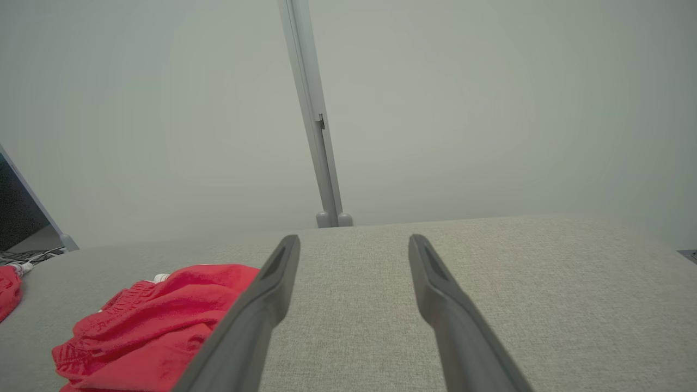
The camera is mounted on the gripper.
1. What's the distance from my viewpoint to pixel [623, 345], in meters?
About 0.200 m.
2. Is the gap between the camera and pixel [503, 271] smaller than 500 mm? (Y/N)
Y.
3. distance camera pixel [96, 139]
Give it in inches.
About 29.2 in.
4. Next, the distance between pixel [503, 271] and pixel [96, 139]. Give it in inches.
About 40.6 in.
